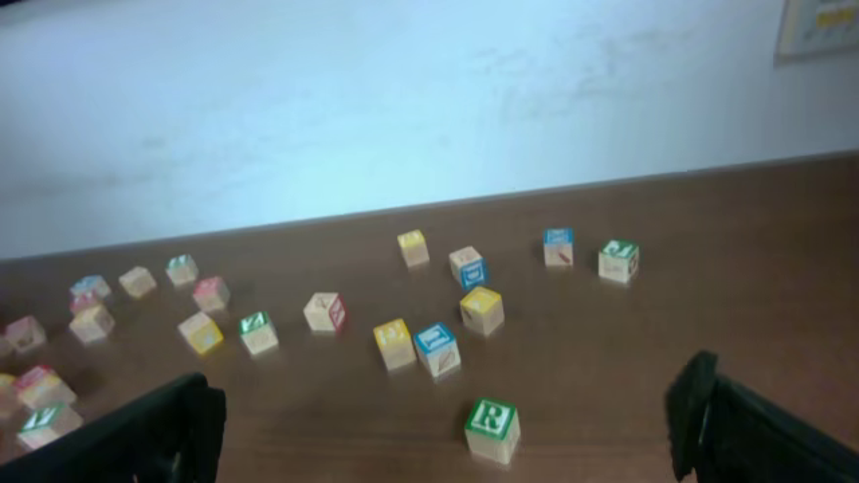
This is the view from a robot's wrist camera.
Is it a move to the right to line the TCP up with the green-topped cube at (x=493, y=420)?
Yes.
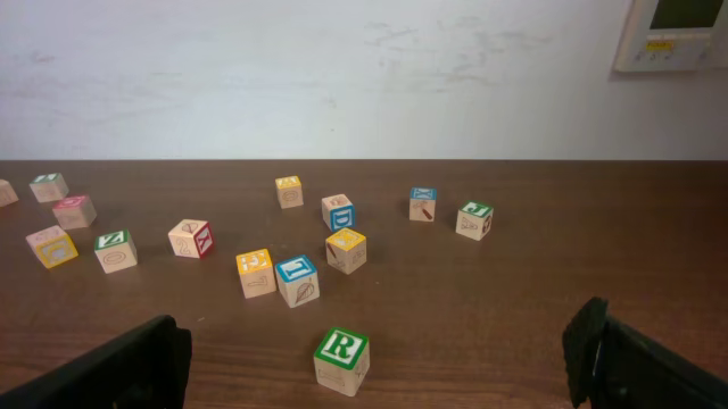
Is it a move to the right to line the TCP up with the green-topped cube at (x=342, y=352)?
No.
